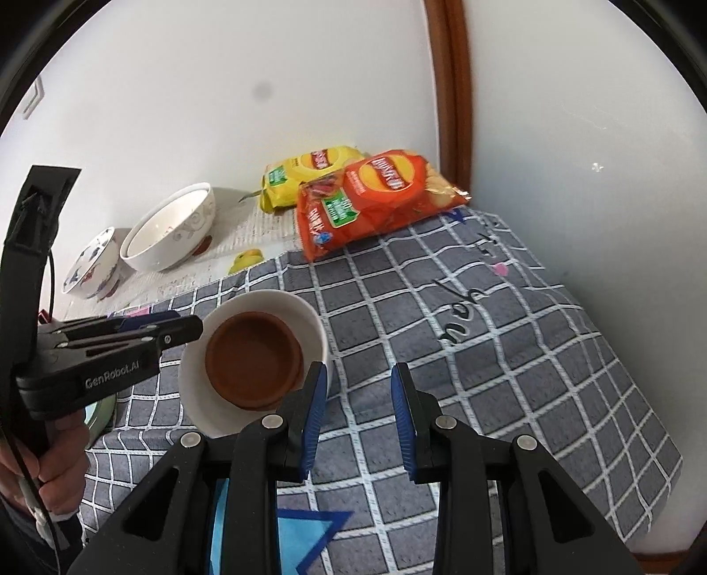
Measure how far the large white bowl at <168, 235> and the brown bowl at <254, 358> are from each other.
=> 9.8 inches
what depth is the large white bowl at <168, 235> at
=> 11.7 inches
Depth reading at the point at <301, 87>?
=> 13.9 inches
